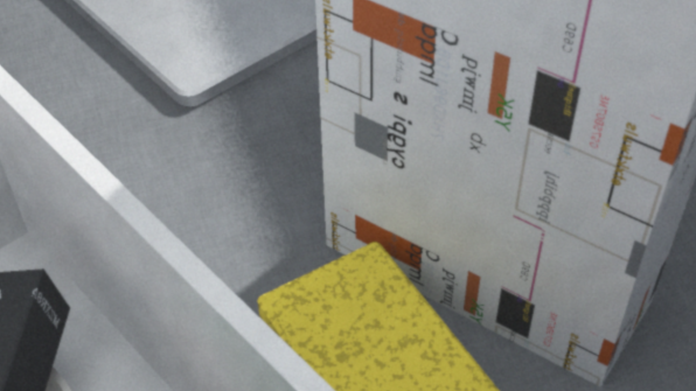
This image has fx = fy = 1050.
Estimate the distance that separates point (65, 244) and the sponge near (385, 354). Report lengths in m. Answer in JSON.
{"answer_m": 0.155}
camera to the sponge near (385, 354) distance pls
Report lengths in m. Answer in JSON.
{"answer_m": 0.450}
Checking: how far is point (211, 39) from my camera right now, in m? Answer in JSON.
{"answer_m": 0.617}
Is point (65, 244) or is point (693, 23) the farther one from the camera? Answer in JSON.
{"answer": "point (65, 244)"}
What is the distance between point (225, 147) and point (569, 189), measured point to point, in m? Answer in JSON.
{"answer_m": 0.233}
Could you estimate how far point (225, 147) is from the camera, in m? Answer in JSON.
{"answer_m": 0.575}
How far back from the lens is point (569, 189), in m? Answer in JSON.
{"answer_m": 0.399}
